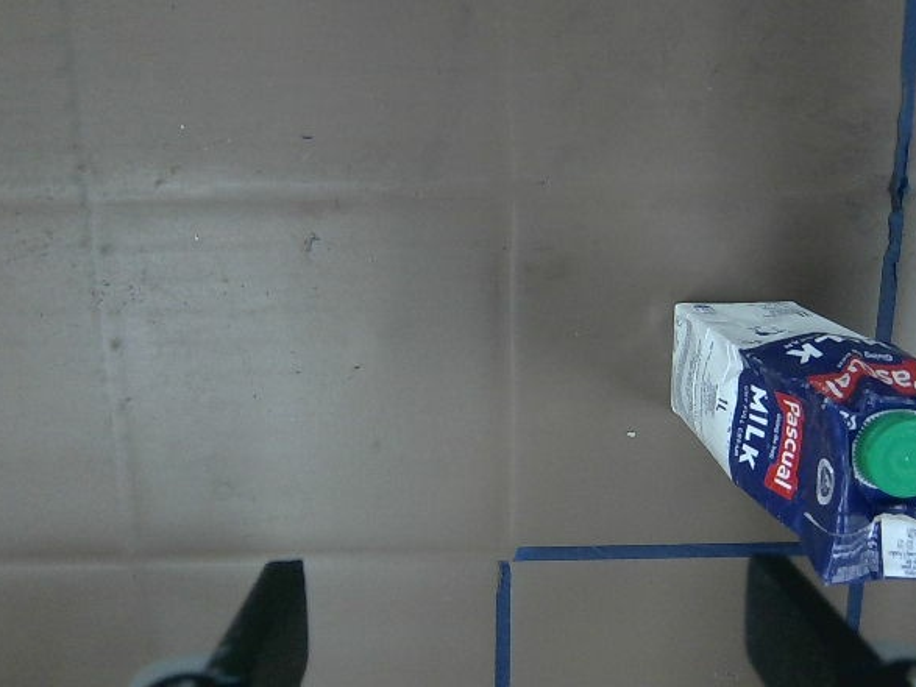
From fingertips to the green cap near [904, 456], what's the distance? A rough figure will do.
18 centimetres.

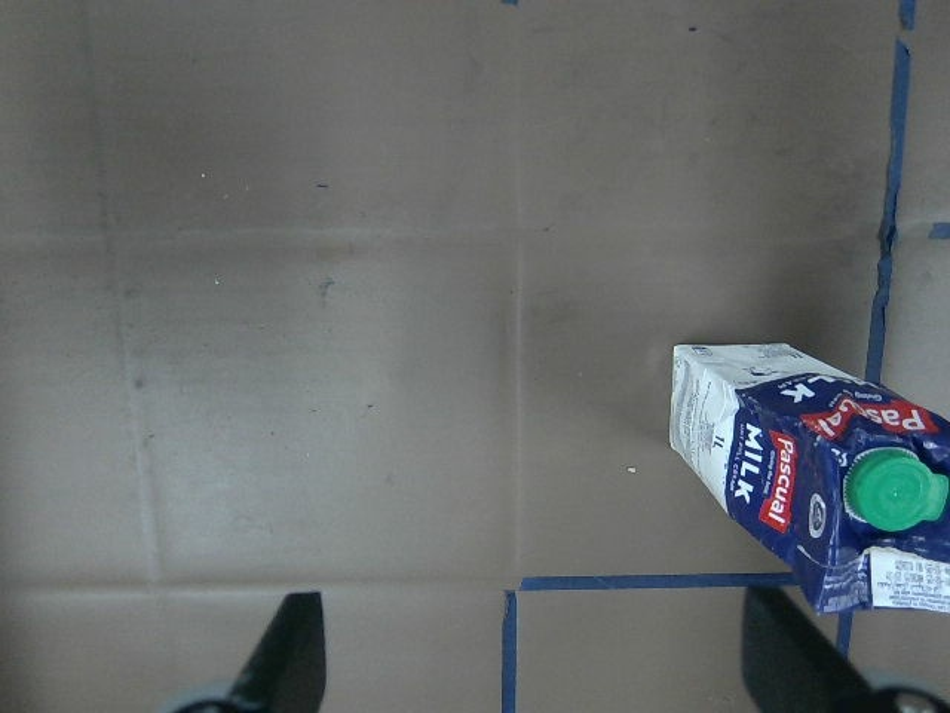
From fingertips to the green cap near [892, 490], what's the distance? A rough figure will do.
18 centimetres.

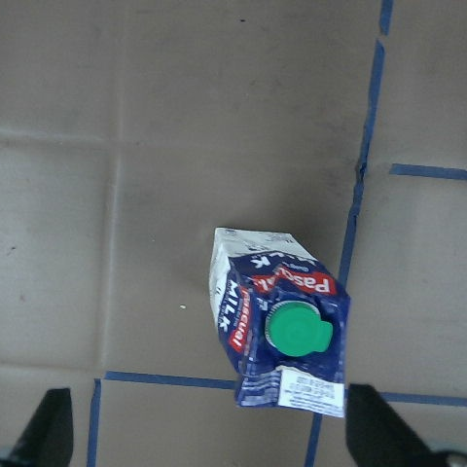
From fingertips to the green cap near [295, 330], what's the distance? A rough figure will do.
12 centimetres.

